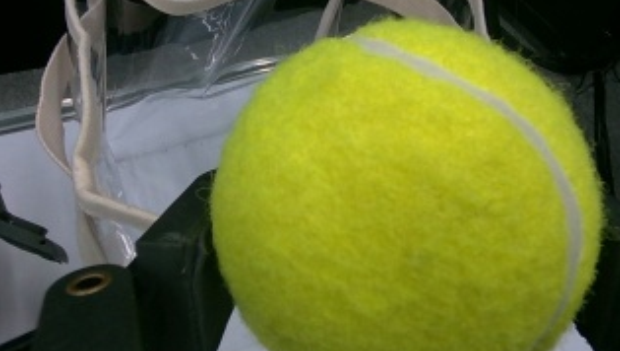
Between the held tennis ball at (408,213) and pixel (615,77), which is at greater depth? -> Pixel (615,77)
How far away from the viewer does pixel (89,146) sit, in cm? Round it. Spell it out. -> Sixteen centimetres
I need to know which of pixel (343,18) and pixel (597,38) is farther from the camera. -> Pixel (597,38)
